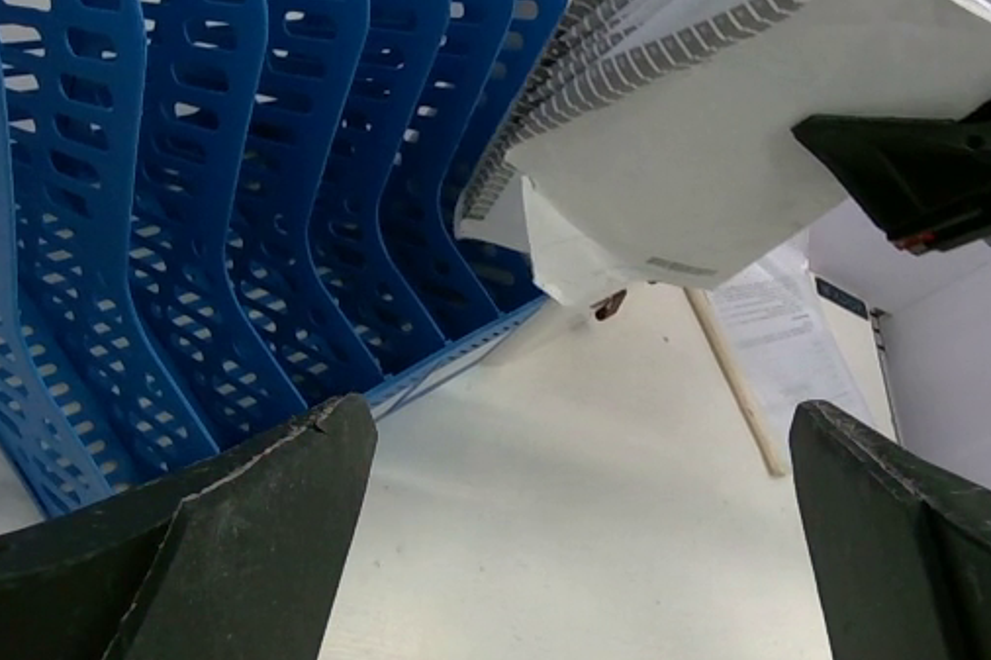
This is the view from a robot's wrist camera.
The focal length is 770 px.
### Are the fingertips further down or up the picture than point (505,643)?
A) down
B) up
B

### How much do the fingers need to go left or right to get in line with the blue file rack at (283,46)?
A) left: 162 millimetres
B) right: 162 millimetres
A

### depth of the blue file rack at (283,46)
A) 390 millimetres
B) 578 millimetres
A

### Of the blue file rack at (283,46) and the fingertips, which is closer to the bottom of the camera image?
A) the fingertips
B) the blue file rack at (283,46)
A

